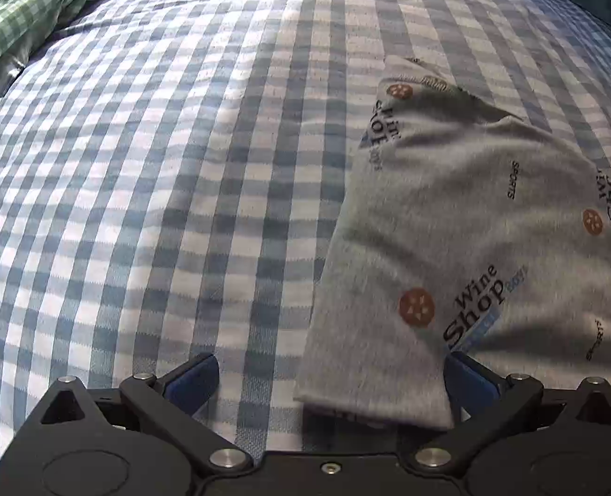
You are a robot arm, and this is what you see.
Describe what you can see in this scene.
A grey piece of cloth printed with words and round orange-brown motifs lies on a larger checked cloth. A black two-fingered gripper with blue pads reaches in from the bottom edge, and a bit of green checked fabric shows in the top left corner. Bright light falls across part of the checked cloth.
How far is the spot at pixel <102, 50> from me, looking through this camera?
279 millimeters
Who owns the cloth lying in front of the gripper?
The photo can't tell us that.
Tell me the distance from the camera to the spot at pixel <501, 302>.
147 millimeters
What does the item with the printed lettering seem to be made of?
Soft woven or knitted fabric
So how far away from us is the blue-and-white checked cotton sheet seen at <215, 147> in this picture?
214 millimeters
